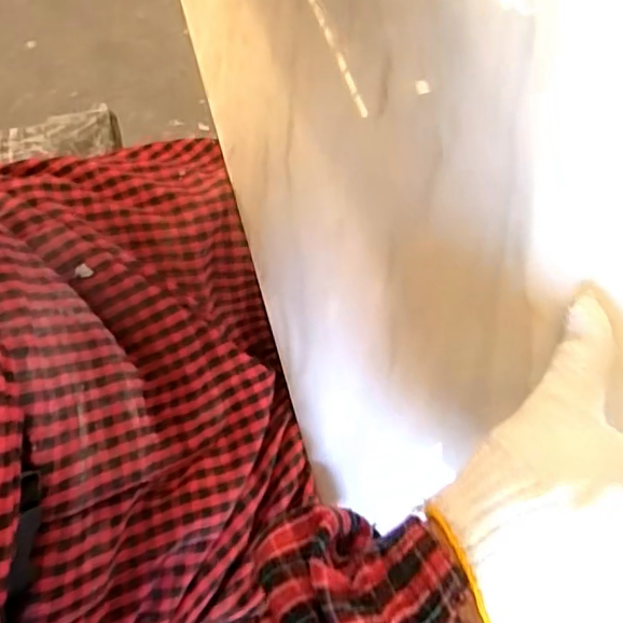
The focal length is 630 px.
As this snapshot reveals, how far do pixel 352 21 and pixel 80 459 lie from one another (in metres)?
0.278

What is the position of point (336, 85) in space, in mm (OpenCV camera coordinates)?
(16, -136, 363)

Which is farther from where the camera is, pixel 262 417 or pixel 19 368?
pixel 262 417

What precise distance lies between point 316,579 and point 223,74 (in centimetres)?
31.1

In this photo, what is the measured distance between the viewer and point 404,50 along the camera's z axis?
1.078 ft

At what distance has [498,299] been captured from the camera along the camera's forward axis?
34.1 cm

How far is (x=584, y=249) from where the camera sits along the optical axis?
0.314 m

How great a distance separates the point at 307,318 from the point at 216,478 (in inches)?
4.40

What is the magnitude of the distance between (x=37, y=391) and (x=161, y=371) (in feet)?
0.338

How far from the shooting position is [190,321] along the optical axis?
42.8 centimetres

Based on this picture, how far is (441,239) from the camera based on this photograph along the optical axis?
353 millimetres

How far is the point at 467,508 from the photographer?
0.283 meters

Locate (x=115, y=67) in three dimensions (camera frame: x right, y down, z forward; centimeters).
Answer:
(-37.6, -47.4, 118.5)

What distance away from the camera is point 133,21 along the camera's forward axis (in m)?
1.178

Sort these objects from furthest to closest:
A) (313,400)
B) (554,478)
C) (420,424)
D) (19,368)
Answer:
(313,400) > (420,424) > (19,368) > (554,478)

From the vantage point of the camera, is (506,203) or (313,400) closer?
(506,203)

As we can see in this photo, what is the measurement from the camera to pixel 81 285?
0.412 metres

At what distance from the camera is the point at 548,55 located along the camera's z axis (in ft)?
0.970

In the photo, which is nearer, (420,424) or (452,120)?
(452,120)

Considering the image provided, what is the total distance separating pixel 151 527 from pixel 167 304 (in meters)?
0.128

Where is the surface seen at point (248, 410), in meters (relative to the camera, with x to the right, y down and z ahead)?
(-0.039, 0.061, 0.436)

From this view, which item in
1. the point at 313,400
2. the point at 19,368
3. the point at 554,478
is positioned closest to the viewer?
the point at 554,478

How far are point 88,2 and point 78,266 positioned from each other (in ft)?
3.408
